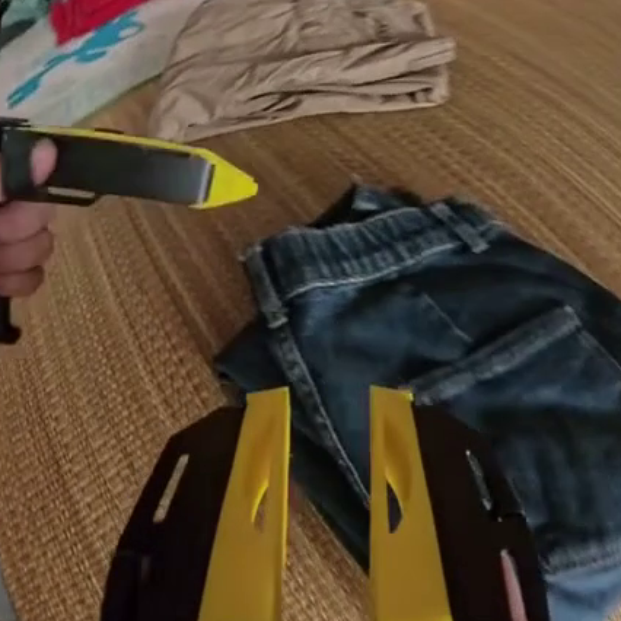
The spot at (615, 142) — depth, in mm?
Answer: Approx. 482 mm.
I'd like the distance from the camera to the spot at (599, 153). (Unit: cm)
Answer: Approx. 47.4 cm.
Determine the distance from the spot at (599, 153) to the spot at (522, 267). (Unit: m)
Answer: Approx. 0.318 m.
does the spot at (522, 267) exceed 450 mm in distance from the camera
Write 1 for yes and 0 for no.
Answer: 0
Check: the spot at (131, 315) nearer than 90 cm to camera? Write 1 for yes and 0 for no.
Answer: 1
